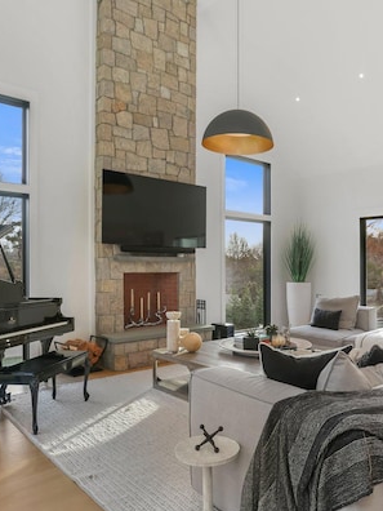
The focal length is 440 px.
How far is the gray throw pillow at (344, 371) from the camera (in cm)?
198.8
